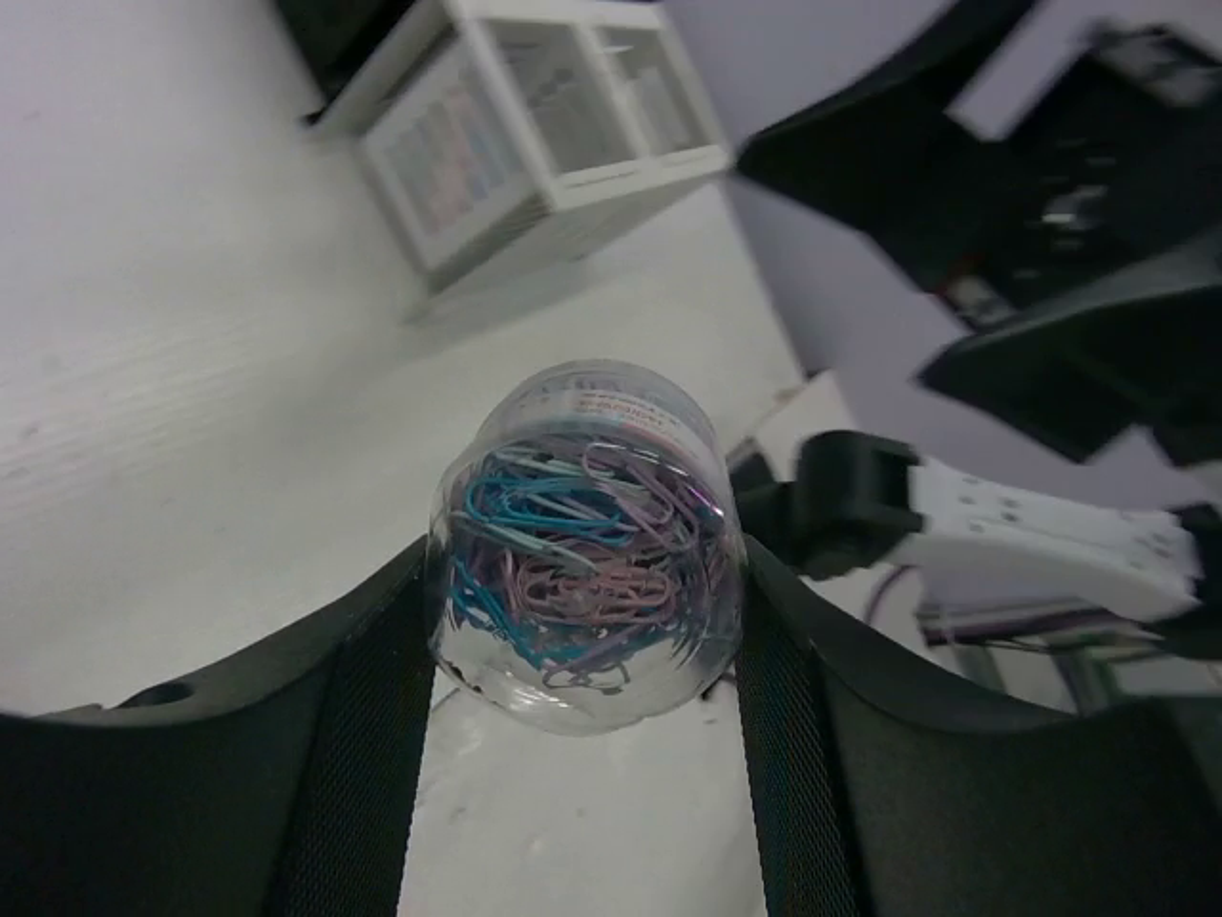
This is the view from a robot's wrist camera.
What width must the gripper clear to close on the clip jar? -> 54 millimetres
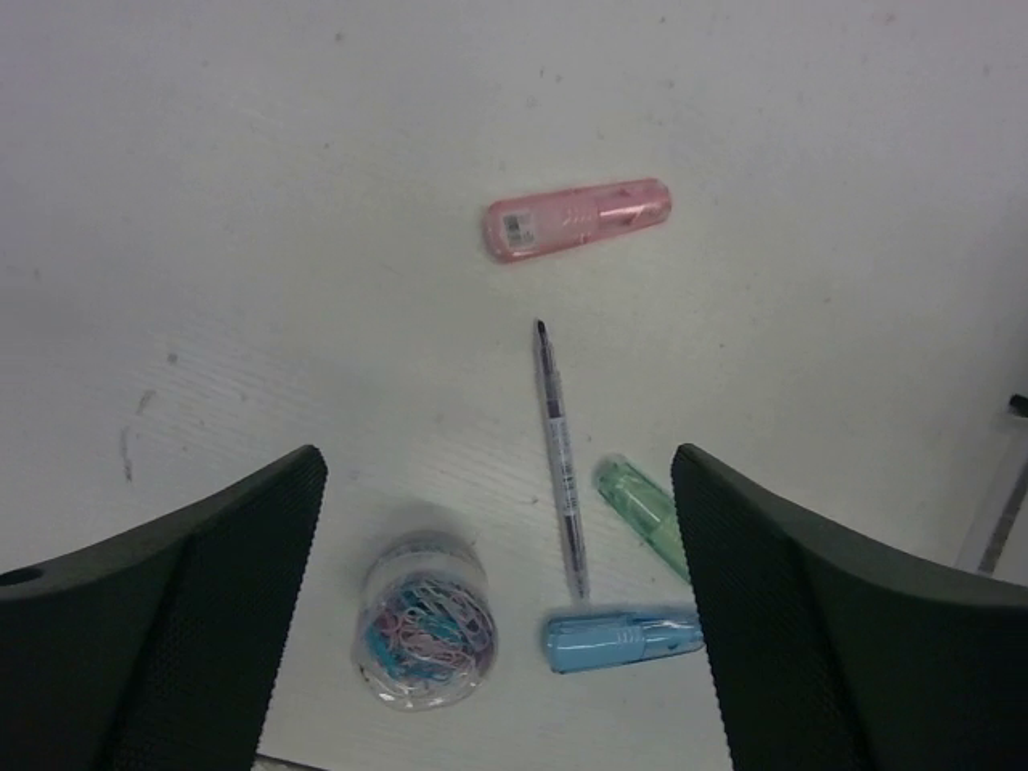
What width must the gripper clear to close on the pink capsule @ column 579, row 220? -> 24 millimetres
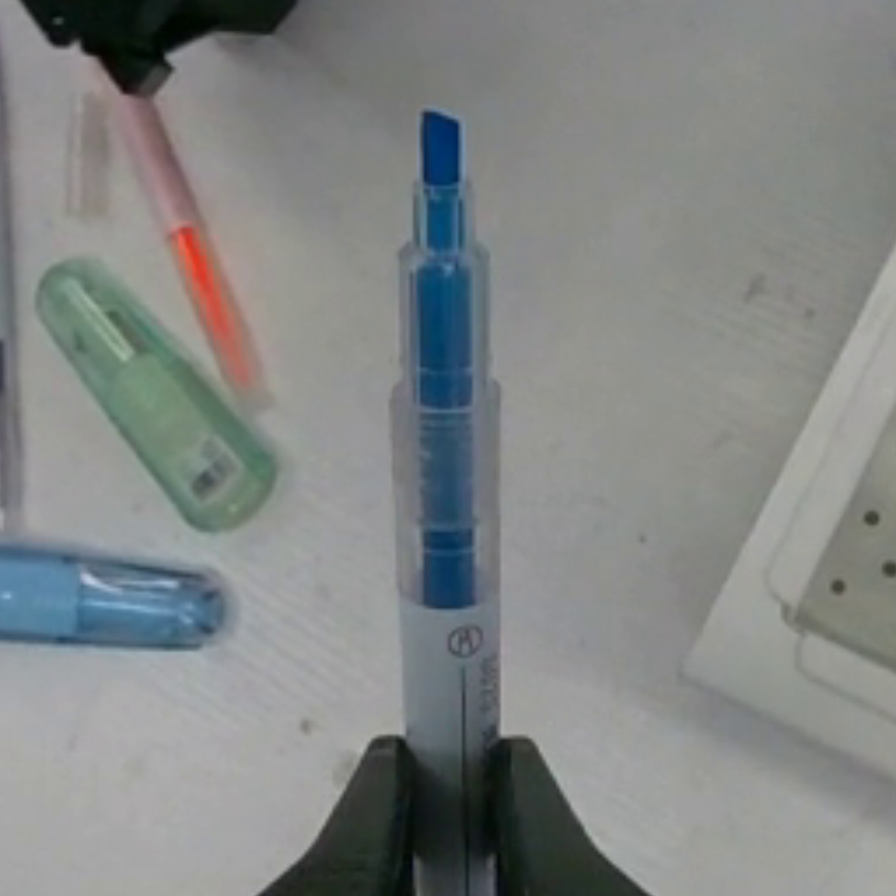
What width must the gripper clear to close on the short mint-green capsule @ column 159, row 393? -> 27 millimetres
